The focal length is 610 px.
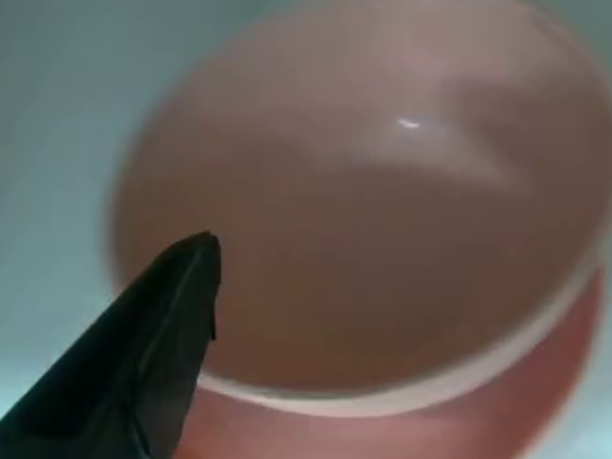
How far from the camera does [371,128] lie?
0.241 metres

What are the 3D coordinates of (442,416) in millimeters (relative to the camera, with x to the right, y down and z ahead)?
(43, 60, 187)

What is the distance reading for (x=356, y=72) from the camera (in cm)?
23.1

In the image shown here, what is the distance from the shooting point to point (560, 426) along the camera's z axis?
173 millimetres

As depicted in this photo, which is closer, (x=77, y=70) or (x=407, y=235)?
(x=407, y=235)

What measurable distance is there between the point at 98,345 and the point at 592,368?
149 millimetres

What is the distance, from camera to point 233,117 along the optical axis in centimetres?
23.1

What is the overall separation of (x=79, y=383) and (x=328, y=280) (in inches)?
5.64

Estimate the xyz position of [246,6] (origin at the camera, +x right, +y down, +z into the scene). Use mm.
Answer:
(-31, -124, 359)

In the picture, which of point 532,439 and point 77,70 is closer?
point 532,439

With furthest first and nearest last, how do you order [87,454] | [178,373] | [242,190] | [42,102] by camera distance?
1. [42,102]
2. [242,190]
3. [178,373]
4. [87,454]

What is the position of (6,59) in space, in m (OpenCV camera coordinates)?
(-0.172, -0.099, 0.399)

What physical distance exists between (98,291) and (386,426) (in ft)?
0.475

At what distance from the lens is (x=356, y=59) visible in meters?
0.228

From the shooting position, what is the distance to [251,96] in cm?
23.2

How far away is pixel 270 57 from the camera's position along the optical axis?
8.97 inches

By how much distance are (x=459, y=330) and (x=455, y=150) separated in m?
0.071

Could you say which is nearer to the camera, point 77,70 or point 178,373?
point 178,373

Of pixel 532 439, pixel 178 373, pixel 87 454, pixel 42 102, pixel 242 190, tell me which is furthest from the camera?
pixel 42 102

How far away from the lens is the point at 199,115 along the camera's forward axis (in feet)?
0.738

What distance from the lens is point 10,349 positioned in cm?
27.5

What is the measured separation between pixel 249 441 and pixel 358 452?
3.6cm

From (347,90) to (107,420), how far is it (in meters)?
0.177
